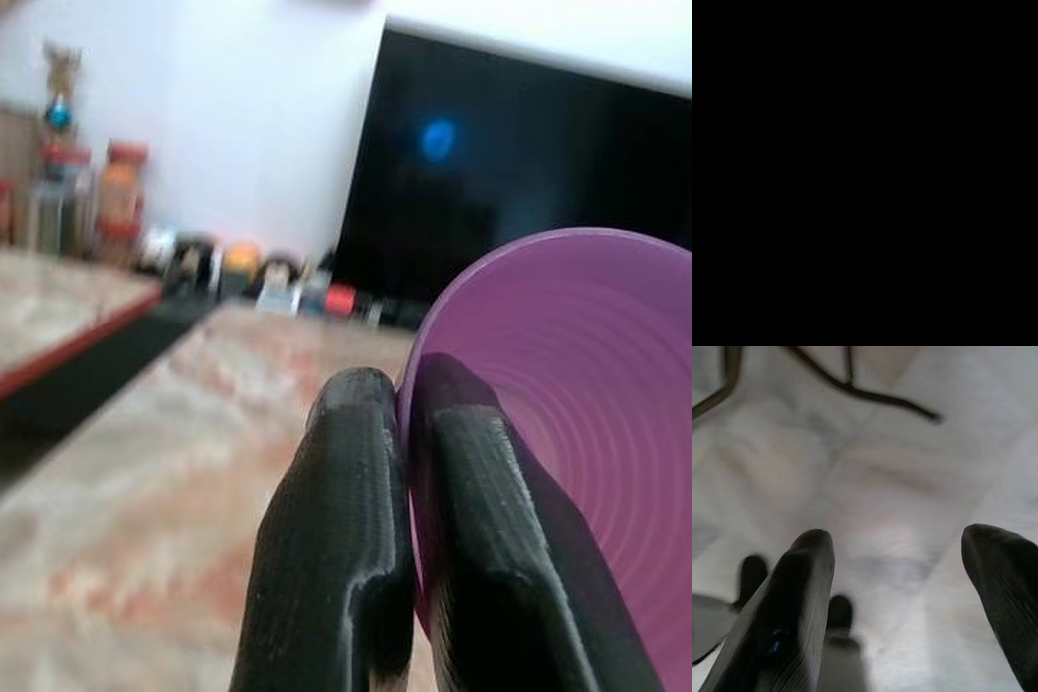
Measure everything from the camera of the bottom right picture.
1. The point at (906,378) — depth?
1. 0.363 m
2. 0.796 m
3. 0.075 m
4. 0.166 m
2
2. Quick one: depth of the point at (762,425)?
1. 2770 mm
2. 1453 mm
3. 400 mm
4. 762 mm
4
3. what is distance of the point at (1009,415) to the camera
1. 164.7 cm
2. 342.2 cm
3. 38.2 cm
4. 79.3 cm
4
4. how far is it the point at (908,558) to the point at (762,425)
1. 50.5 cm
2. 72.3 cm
1
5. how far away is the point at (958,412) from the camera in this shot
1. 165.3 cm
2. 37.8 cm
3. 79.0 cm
3
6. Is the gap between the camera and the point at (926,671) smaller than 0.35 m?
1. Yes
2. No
2
